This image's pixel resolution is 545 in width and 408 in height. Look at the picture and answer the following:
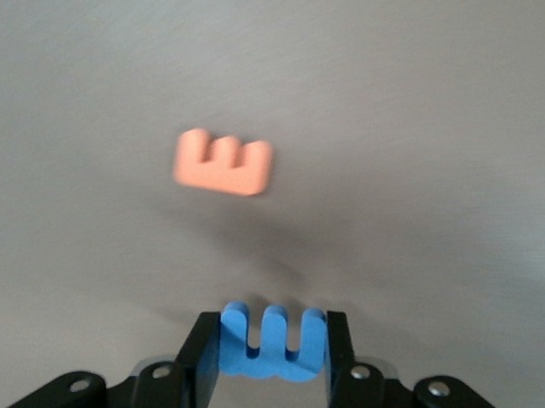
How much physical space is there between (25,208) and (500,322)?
19.3 cm

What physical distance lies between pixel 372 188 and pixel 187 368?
9.1 cm

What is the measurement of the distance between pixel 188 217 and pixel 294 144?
1.97 inches

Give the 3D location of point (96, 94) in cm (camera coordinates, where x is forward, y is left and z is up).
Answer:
(17.0, 6.7, 4.2)

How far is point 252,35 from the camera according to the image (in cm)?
16.1

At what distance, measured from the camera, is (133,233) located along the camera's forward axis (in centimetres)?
17.8

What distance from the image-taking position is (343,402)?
0.335 ft

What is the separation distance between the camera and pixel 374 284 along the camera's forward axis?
17.3cm

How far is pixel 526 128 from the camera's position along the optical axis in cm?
15.8

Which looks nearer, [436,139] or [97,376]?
[97,376]

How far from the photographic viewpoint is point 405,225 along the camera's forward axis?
0.168 meters

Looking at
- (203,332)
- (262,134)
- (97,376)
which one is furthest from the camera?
(262,134)

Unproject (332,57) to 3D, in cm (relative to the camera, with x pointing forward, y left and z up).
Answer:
(16.0, -2.2, 5.4)

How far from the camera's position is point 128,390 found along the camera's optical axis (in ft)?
0.396

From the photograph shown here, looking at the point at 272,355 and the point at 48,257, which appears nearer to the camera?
the point at 272,355

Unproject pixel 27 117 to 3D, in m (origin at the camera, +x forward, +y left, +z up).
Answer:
(0.173, 0.094, 0.033)

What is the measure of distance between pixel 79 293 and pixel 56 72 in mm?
88

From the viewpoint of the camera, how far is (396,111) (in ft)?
0.530

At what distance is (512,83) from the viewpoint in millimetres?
156

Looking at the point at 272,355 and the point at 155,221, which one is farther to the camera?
the point at 155,221

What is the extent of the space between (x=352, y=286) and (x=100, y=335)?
0.104m

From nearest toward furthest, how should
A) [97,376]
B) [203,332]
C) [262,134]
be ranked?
1. [97,376]
2. [203,332]
3. [262,134]

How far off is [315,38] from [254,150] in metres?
0.048
